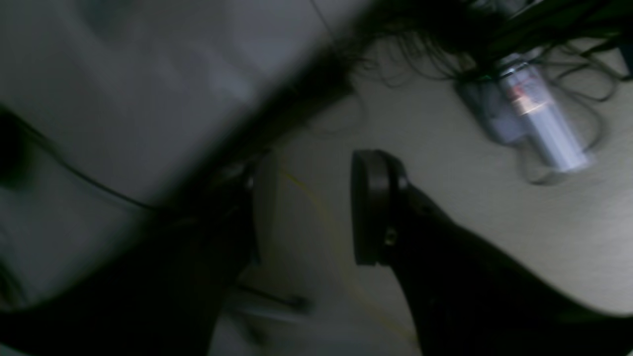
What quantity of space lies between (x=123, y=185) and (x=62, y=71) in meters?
0.09

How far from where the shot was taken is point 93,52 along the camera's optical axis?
176mm

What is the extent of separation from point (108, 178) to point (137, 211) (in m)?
0.04

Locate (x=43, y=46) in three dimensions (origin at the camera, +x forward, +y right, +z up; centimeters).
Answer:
(18.7, -19.9, 9.6)

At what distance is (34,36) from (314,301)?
285 millimetres

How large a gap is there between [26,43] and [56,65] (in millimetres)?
30

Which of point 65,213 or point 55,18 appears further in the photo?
point 65,213

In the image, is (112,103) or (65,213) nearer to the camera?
(112,103)

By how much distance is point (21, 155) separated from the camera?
246 mm

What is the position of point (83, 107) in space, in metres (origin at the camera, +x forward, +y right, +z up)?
(0.198, -0.178, 0.055)

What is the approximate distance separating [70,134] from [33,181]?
0.09 m

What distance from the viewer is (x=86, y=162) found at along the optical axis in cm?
22.0

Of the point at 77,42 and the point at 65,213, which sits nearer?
the point at 77,42

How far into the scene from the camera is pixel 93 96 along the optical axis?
0.19 m

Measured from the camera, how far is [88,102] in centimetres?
19.4

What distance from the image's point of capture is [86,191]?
23.3 cm

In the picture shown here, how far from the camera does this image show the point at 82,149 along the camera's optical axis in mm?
215

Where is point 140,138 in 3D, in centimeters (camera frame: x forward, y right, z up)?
(19.1, -12.9, 3.0)

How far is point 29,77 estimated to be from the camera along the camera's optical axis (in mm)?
203

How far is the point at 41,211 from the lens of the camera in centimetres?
26.9

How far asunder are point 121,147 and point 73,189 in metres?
0.09
